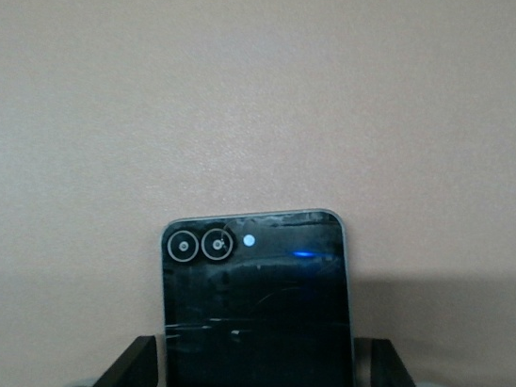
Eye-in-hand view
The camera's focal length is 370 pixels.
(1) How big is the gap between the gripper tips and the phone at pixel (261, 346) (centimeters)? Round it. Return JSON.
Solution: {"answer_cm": 3}
